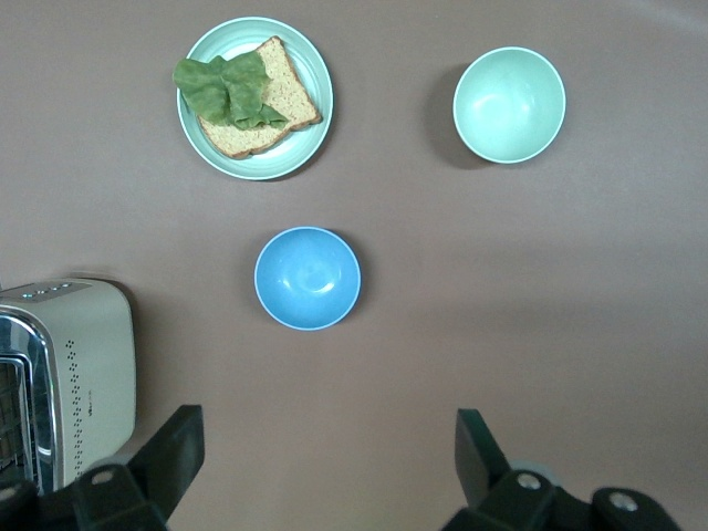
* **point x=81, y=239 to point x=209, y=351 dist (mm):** 236
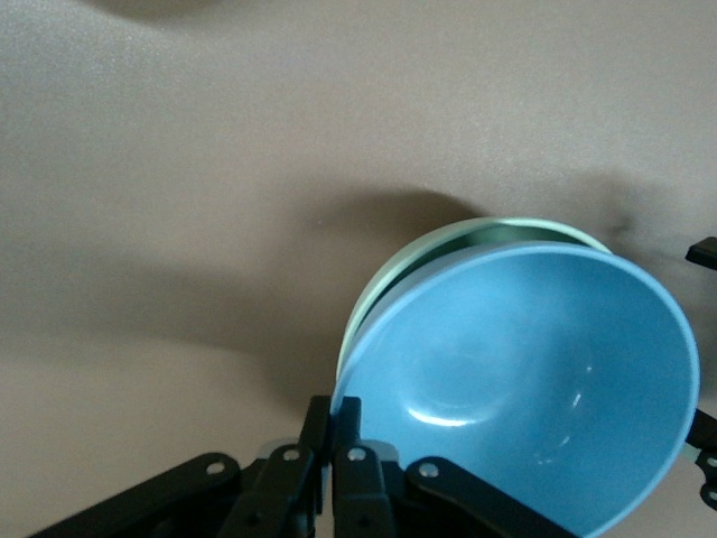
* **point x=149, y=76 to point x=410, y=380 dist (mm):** 168
